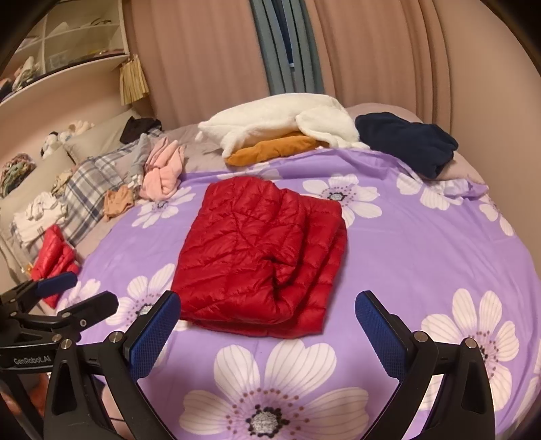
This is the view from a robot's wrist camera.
Q1. distance from point column 339, row 291 to point column 204, row 156? Measure in centimeters. No need to be exact.
A1. Roughly 68 cm.

Q2. distance from point column 195, row 117 to point column 211, row 295? Measure in centimeters. No need to be exact.
A2. Roughly 141 cm.

Q3. distance from point column 368, row 378 to point column 186, row 63? Measure in centimeters. No need to be exact.
A3. Roughly 160 cm.

Q4. Who is nearer to the camera, point column 186, row 63 or point column 368, row 378?
A4. Point column 368, row 378 is the nearer one.

Q5. Point column 204, row 156: more than 200 cm from the lens or not?
A5. no

Q6. What's the camera depth reading for point column 211, row 295? Measure in centimeters. No need to be exact.
A6. Close to 22 cm.

Q7. Need depth of point column 420, row 104 from the camera. Measure in centimeters. No need to be exact.
A7. It's roughly 86 cm from the lens.

Q8. I want to know how far point column 339, row 291 is from the camera. Measure in centimeters. No need to be exact.
A8. Roughly 28 cm from the viewpoint.

